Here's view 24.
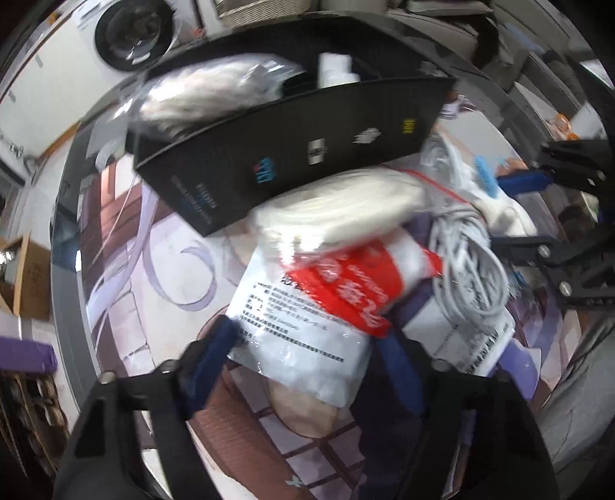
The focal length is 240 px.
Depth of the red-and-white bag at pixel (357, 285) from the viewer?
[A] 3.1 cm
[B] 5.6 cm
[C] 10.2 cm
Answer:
[C] 10.2 cm
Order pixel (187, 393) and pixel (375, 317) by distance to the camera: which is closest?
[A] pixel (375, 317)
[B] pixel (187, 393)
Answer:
[B] pixel (187, 393)
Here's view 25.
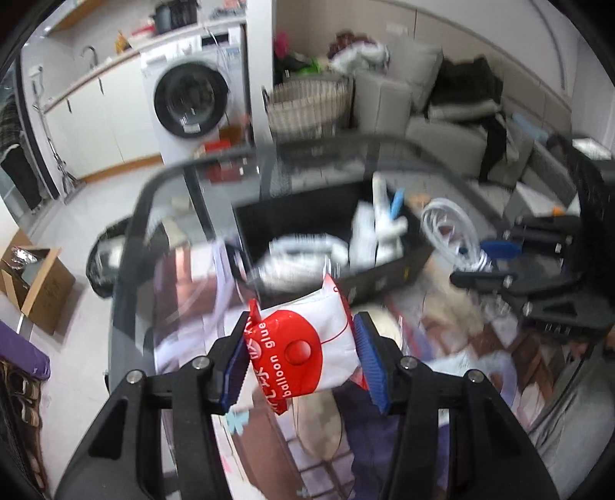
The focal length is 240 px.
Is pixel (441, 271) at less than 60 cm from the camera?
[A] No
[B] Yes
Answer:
[B] Yes
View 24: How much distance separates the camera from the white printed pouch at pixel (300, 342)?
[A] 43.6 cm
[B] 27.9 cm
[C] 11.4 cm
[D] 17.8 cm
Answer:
[C] 11.4 cm
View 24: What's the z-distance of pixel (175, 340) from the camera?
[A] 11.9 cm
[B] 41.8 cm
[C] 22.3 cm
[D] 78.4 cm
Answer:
[A] 11.9 cm
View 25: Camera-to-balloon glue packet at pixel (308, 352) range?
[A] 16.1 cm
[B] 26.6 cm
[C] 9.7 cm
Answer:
[C] 9.7 cm
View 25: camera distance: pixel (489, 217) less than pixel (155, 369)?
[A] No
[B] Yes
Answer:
[A] No
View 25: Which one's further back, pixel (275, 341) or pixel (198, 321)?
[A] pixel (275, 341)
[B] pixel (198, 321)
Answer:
[B] pixel (198, 321)
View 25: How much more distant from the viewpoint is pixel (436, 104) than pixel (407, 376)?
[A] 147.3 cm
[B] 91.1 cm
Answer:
[B] 91.1 cm
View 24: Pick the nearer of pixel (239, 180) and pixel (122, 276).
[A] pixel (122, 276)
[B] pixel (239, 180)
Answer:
[B] pixel (239, 180)
